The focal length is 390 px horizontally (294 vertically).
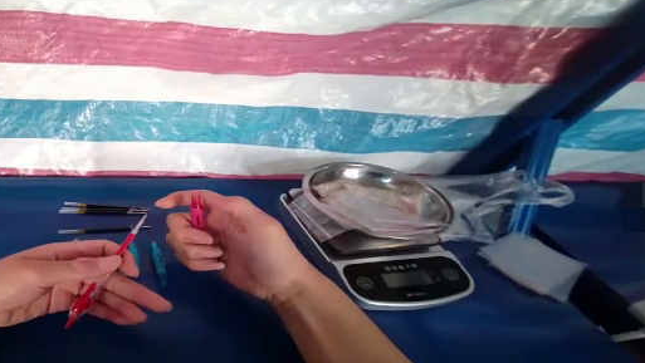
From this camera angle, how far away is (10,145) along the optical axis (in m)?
0.413

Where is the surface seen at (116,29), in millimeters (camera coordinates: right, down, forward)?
(-191, -212, 368)

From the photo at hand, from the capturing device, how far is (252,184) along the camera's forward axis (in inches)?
23.80

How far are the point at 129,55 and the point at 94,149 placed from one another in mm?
168

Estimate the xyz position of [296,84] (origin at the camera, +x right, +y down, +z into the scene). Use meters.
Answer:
(-0.027, -0.153, 0.516)

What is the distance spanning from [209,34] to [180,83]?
0.085 m

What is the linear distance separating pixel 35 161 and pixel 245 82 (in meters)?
0.305

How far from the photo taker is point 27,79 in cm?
37.2

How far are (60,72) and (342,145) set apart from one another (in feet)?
1.248

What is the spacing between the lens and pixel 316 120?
567 mm

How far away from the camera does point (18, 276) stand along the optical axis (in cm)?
23.4

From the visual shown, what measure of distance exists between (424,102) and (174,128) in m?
0.289

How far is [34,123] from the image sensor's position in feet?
1.352

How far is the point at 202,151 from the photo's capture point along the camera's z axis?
0.543 metres

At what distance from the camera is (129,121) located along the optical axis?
470 mm

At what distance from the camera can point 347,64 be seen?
1.688ft

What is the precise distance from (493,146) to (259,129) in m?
0.300

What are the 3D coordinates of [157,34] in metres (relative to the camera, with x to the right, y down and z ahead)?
(-0.153, -0.205, 0.388)
